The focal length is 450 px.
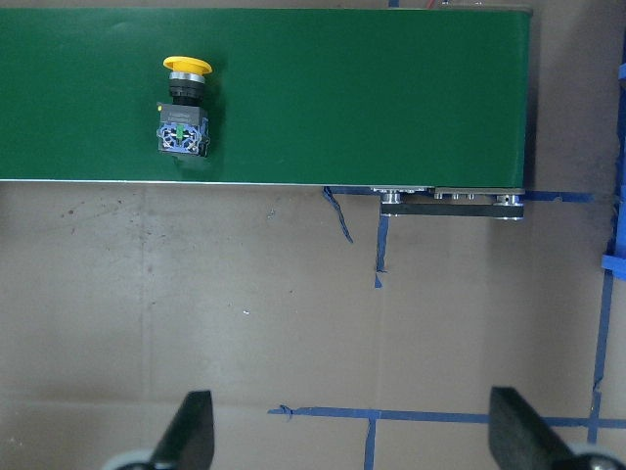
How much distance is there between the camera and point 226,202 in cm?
47.6

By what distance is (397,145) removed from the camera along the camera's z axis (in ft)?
1.305

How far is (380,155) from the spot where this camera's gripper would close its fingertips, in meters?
0.274

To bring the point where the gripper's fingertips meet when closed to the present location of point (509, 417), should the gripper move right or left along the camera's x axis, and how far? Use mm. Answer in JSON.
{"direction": "right", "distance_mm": 44}

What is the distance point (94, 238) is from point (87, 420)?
20.4cm

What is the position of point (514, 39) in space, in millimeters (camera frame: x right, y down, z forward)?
(168, -165, 388)

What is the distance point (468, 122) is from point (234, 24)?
0.221m

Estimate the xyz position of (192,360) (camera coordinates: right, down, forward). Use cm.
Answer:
(-13.8, 14.0, 49.2)

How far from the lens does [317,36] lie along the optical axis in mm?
393

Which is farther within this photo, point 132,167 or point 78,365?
point 78,365

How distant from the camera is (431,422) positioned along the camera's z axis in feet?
1.615

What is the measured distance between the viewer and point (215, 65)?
1.303ft

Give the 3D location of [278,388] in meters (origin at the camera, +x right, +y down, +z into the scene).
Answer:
(-0.044, 0.170, 0.493)

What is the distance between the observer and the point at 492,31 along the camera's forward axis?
1.272 feet

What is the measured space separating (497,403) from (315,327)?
35.6cm

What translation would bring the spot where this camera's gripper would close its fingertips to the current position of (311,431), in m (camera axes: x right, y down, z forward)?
(-0.019, 0.159, 0.337)

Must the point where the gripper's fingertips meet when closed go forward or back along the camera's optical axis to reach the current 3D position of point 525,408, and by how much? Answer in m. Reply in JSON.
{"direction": "back", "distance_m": 0.031}

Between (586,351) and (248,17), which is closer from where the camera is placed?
(248,17)

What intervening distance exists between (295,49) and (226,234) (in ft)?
0.652

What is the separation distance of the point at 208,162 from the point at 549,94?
1.135 ft

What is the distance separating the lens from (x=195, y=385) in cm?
49.4

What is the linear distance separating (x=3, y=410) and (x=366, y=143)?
49.3cm

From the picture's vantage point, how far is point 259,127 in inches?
15.76

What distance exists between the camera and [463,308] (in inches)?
18.93

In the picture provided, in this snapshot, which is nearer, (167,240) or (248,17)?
(248,17)
